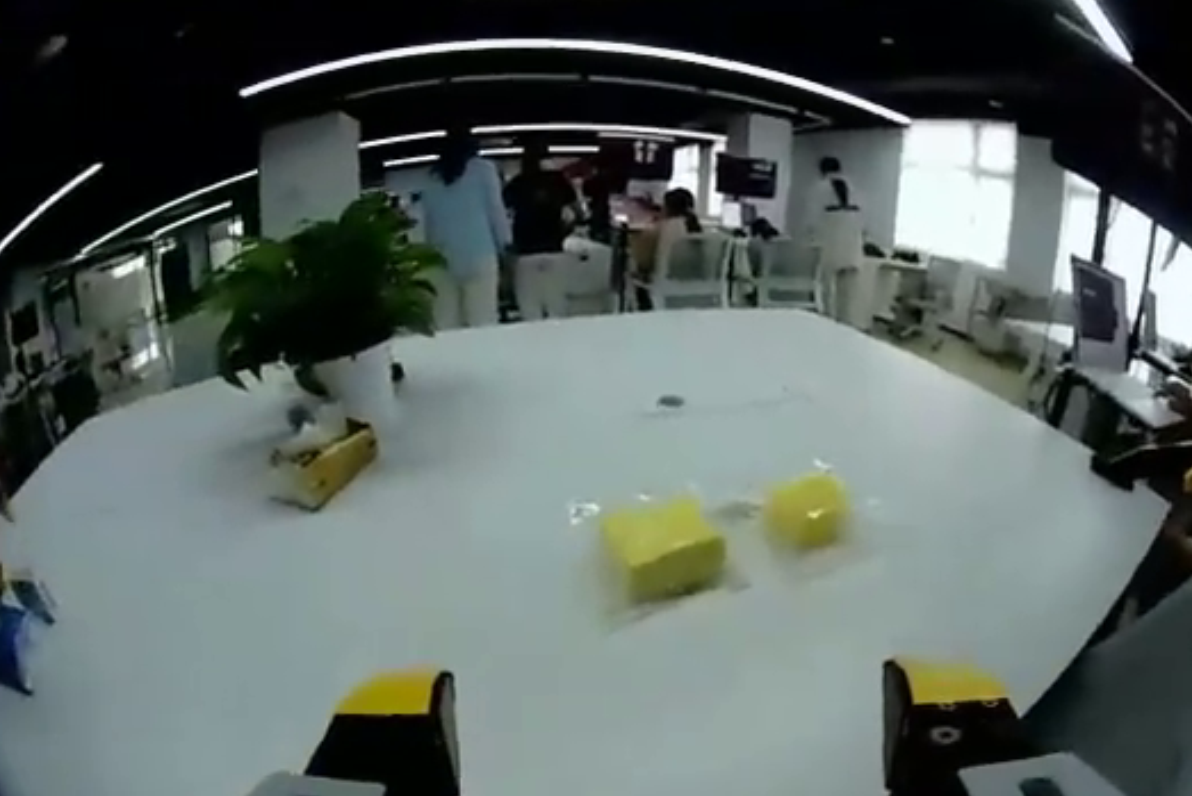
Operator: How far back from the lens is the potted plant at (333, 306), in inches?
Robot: 18.3 in
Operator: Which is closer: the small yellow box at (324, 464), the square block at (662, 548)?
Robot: the square block
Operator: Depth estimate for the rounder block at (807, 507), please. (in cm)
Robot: 44.3 cm
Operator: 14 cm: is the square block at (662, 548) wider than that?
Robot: no
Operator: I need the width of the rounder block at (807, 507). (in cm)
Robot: 8.6 cm
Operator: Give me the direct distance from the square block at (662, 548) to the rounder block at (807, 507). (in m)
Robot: 0.155 m
